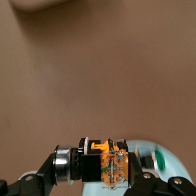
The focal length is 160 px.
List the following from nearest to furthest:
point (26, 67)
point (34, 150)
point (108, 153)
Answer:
point (108, 153) → point (34, 150) → point (26, 67)

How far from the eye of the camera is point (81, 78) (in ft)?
1.075

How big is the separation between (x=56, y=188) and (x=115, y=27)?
1.146ft

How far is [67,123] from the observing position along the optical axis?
0.300 m

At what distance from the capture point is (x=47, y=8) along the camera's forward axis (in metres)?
0.382

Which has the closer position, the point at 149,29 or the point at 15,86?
the point at 15,86

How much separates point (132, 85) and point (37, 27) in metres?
0.253

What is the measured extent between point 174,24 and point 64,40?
26.0 cm

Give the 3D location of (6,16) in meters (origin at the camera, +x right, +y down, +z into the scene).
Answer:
(-0.214, -0.190, 0.374)

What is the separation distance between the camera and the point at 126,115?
30.4 centimetres

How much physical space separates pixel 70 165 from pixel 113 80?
223 mm

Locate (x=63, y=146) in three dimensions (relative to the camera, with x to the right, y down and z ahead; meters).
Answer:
(-0.031, 0.044, 0.143)

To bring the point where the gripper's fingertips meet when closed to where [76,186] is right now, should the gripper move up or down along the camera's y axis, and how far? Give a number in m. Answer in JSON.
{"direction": "down", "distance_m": 0.087}

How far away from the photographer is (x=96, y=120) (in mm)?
301

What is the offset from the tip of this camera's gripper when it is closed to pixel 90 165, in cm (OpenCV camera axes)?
(-0.1, -0.9, -3.5)

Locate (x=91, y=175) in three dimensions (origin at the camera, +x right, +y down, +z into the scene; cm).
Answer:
(-0.5, 6.4, 12.9)

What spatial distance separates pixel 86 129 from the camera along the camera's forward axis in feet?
0.973

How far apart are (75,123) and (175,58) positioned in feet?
0.835

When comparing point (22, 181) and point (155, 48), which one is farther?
point (155, 48)

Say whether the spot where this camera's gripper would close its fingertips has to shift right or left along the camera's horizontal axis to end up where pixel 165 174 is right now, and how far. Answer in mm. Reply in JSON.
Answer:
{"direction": "right", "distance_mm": 122}

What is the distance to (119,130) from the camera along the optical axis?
0.970 ft

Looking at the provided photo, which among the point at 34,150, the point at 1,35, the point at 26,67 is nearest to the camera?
the point at 34,150

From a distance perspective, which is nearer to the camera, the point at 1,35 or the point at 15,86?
the point at 15,86

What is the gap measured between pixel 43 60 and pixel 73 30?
0.098 meters

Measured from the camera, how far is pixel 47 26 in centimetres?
36.6

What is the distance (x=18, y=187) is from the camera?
0.104 metres

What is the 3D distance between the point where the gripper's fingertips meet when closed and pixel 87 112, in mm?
148
